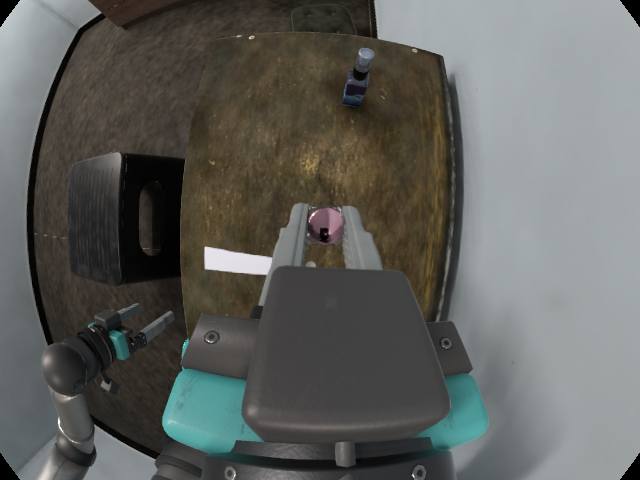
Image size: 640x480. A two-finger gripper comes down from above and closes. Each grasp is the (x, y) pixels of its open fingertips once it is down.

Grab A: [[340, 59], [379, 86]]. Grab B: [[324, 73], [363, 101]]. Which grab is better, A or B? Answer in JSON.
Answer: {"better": "A", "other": "misses"}

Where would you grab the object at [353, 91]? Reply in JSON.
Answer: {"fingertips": [[342, 65], [377, 76]]}

